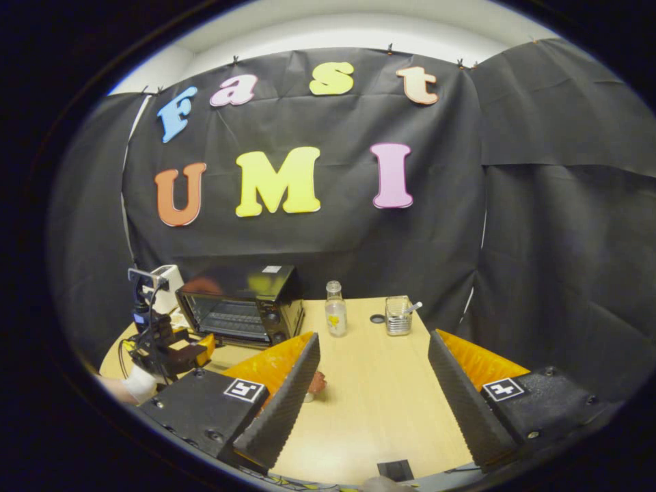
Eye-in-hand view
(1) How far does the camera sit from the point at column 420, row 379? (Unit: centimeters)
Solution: about 37.2 cm
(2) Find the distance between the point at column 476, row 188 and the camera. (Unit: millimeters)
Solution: about 771 mm
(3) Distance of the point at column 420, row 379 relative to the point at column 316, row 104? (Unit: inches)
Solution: about 44.6 in
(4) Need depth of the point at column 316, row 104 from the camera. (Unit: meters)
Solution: about 0.761 m
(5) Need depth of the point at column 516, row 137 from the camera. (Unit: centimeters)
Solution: about 48.5 cm
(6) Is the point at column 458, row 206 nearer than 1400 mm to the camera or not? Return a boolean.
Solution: true
